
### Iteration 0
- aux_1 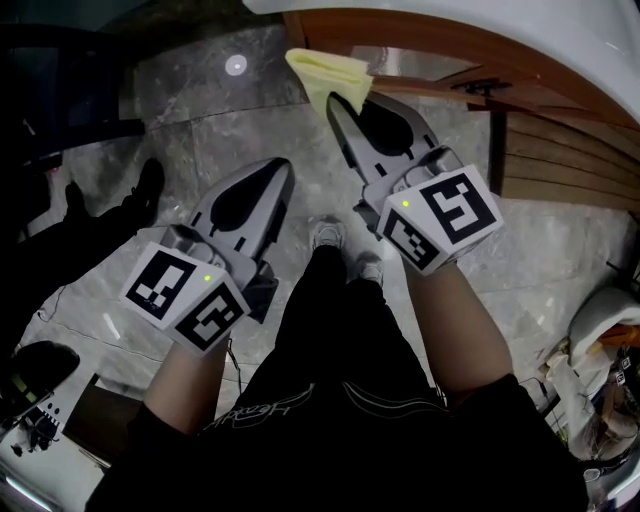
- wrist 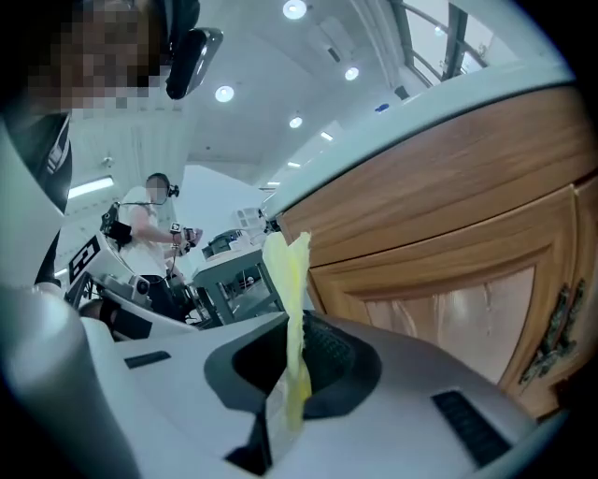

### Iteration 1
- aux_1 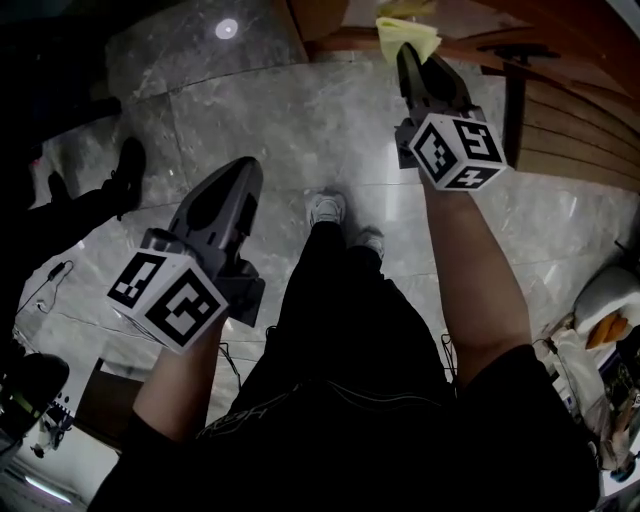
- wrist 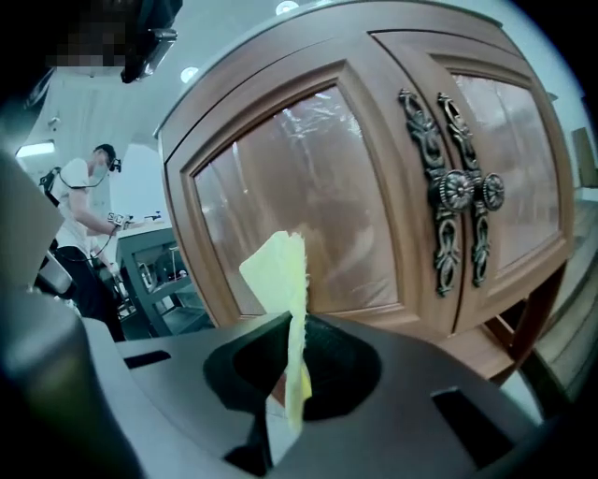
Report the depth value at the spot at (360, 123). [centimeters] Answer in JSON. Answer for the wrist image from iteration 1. {"result_cm": 7.2}
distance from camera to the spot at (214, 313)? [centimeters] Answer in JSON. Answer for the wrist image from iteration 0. {"result_cm": 117.3}
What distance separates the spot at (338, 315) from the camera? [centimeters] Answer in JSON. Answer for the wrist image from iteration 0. {"result_cm": 15.3}
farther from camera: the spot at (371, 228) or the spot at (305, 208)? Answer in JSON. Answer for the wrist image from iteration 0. {"result": "spot at (305, 208)"}
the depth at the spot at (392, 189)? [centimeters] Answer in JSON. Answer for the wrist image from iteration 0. {"result_cm": 8.7}
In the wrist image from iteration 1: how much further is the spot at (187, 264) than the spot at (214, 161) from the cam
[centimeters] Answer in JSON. {"result_cm": 4.0}
